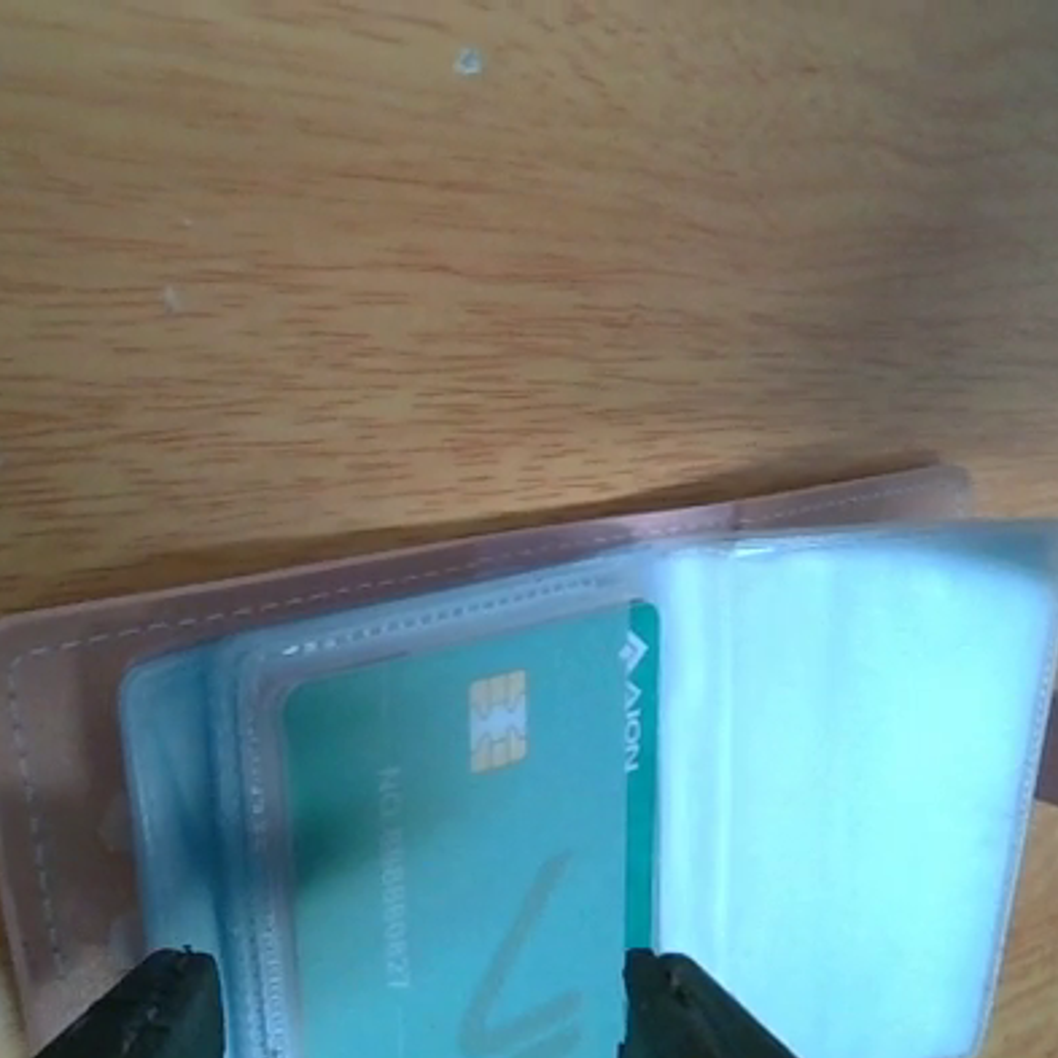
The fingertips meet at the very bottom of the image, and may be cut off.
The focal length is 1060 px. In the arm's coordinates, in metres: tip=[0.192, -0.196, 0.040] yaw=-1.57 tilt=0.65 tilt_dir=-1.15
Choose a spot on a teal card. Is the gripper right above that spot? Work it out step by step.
Teal card: pixel (467, 792)
Going straight down, the gripper lands at: (317, 927)
Gap right in the picture ≈ 0.019 m
Gap up in the picture ≈ 0.012 m
Picture right, in the arm's axes = (cos(yaw), sin(yaw)) = (cos(-1.57), sin(-1.57)) = (0.001, -1.000)
Picture up, in the arm's axes = (-sin(yaw), cos(yaw)) = (1.000, 0.001)
Move = gap right × picture right + gap up × picture up = 0.019 × (0.001, -1.000) + 0.012 × (1.000, 0.001) = (0.012, -0.019) m
New position = tip + move = (0.192, -0.196) + (0.012, -0.019) = (0.204, -0.215) m
Distance to move = √(0.012² + (-0.019)²) = 0.022 m
Lined up (within 0.02 m)? 0.022 ≥ 0.02, so no
